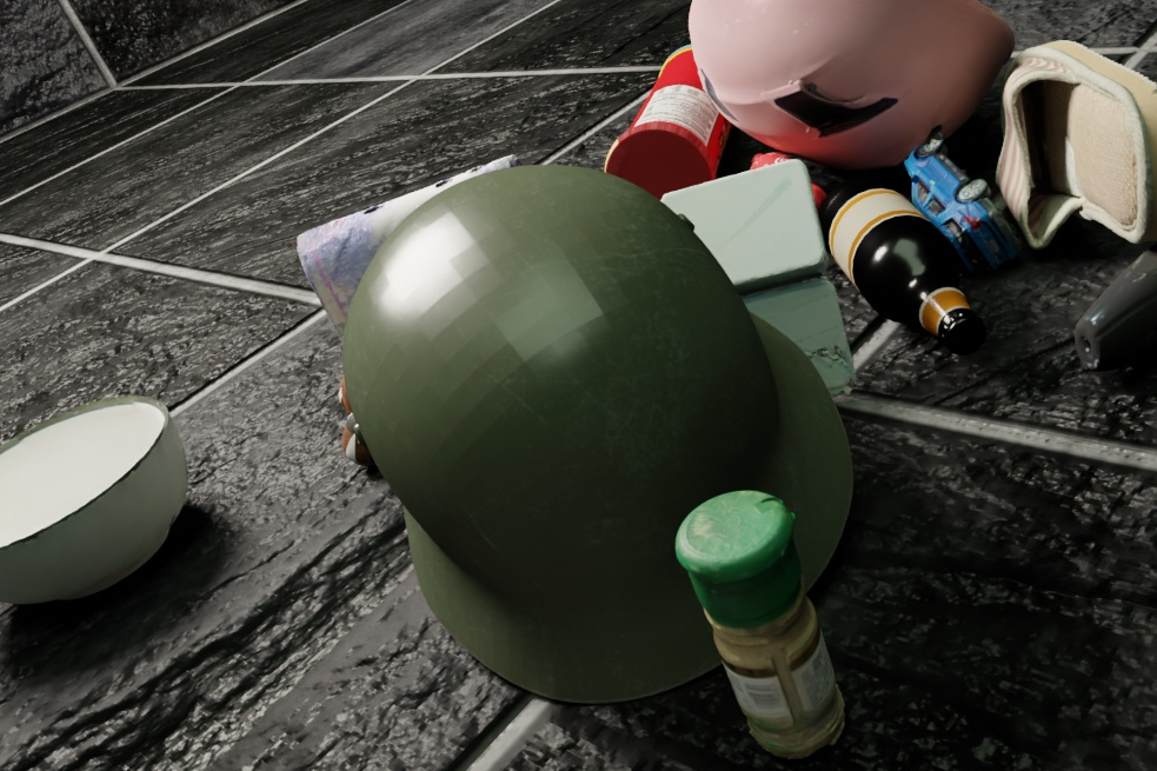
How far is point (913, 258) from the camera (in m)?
0.613
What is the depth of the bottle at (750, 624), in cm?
40.0
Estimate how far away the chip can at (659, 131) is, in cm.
90.8
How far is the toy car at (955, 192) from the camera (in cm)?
69.8
